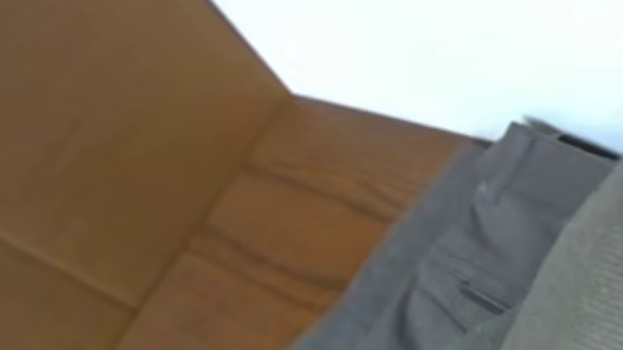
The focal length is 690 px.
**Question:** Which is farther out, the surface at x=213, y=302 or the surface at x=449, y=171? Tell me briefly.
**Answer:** Probably the surface at x=213, y=302.

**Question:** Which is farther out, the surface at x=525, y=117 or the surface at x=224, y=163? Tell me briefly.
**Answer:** Probably the surface at x=224, y=163.

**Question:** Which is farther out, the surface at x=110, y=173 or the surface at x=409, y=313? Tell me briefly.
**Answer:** Probably the surface at x=110, y=173.

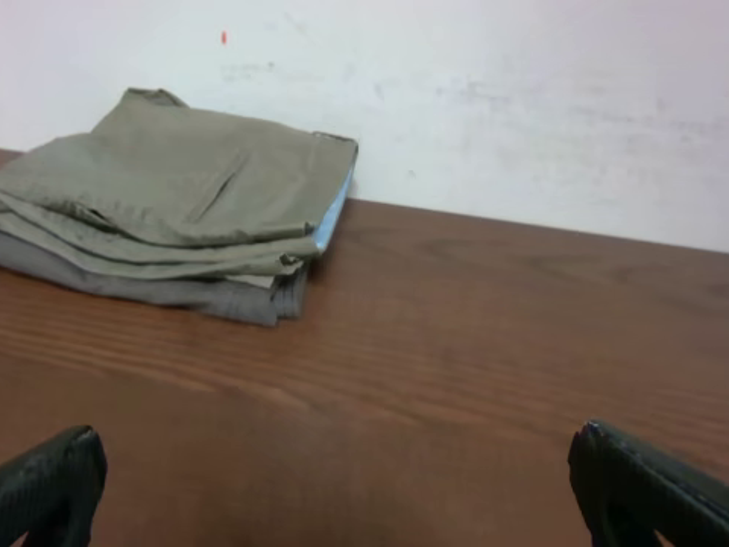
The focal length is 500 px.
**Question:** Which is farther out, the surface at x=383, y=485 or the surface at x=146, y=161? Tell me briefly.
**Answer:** Probably the surface at x=146, y=161.

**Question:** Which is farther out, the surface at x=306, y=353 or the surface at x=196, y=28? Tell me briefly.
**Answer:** Probably the surface at x=196, y=28.

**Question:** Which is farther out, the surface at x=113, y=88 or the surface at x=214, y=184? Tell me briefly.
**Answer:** Probably the surface at x=113, y=88.

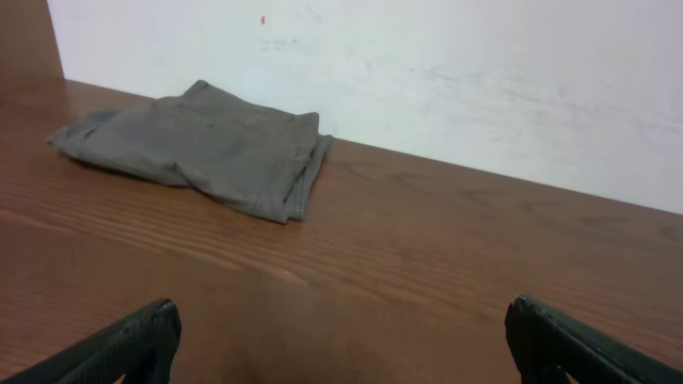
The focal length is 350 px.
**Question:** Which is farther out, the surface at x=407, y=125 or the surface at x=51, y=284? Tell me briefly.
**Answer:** Probably the surface at x=407, y=125.

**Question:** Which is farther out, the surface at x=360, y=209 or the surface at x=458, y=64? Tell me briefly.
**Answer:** Probably the surface at x=458, y=64.

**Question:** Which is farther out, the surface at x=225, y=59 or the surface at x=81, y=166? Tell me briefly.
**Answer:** Probably the surface at x=225, y=59.

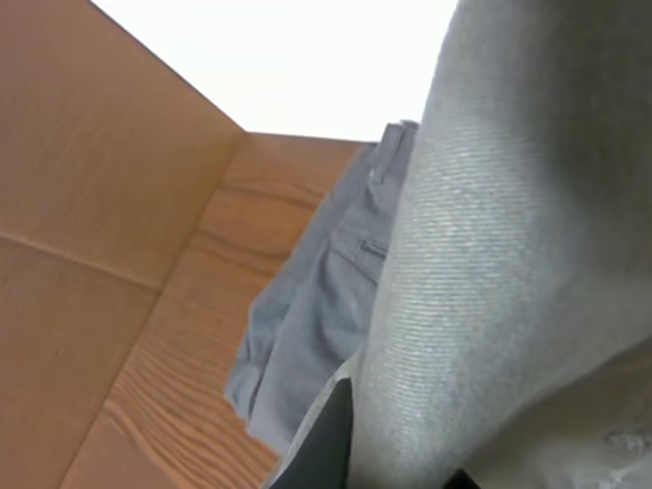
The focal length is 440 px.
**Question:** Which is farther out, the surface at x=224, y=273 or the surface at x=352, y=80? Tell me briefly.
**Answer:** Probably the surface at x=224, y=273.

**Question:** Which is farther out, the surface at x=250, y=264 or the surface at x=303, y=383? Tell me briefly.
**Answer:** Probably the surface at x=250, y=264.

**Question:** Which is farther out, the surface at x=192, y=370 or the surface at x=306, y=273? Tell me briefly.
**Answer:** Probably the surface at x=192, y=370.

